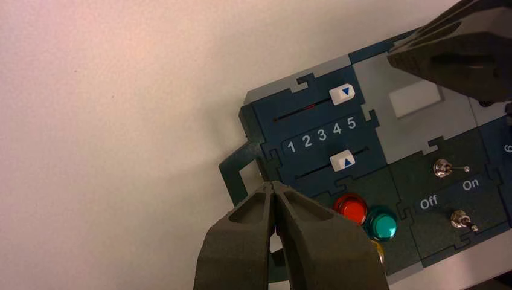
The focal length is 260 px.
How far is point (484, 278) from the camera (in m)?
0.351
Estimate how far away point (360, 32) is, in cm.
32.6
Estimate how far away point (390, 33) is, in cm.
33.0
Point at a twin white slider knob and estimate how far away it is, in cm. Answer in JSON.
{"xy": [342, 162], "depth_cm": 22.4}
